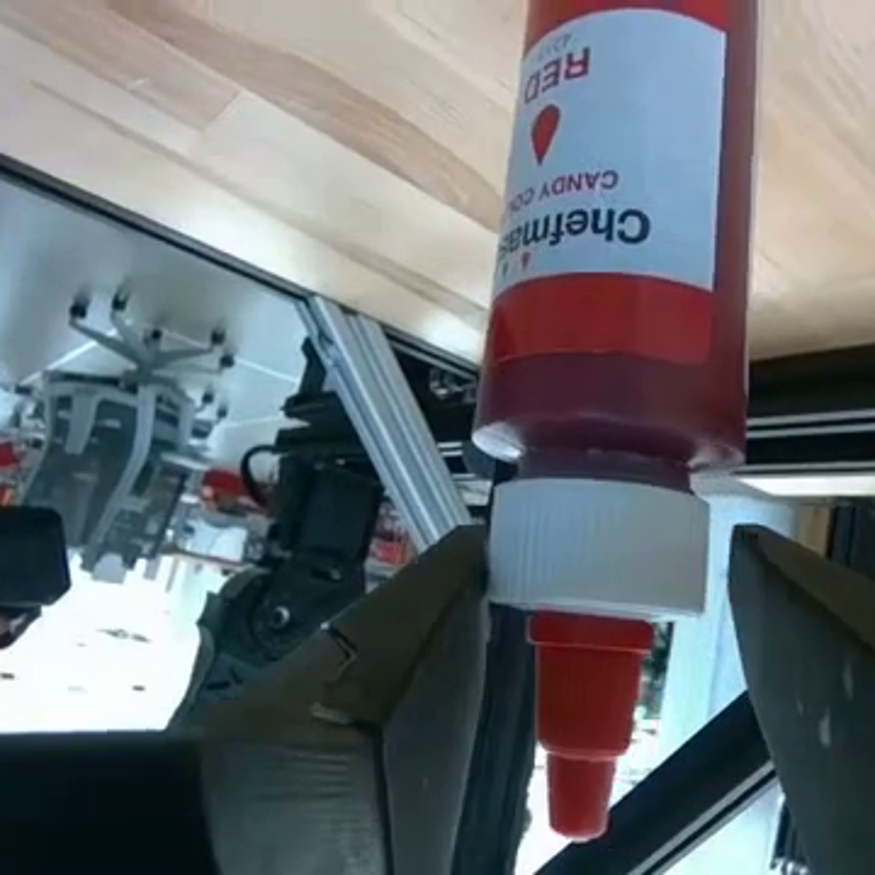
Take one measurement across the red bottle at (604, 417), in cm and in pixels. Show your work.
Real size ≈ 3.4 cm
Opposite edges: (480, 413), (745, 422)
Size in pixels = √((745 - 480)² + (422 - 413)²) = 265 px
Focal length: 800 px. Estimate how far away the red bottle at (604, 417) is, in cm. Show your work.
Distance from the camera = focal length · real size / size in pixels = 800 · 3.4 / 265 = 10.3 cm
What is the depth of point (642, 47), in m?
0.10
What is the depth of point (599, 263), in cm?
9.7
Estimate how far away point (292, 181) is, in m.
0.21
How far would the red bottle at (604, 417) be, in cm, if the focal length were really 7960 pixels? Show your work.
Distance from the camera = focal length · real size / size in pixels = 7960 · 3.4 / 265 = 102.1 cm
